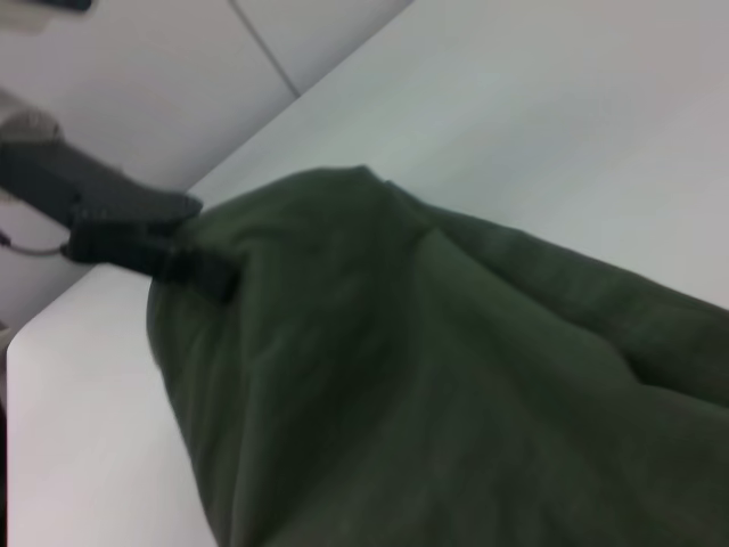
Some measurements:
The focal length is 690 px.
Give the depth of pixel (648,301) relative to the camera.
287 millimetres

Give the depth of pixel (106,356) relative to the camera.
558 millimetres

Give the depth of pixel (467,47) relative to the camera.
614 millimetres

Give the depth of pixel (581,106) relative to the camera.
434 millimetres

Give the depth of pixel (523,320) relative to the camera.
306 millimetres

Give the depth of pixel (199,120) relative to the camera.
763 millimetres

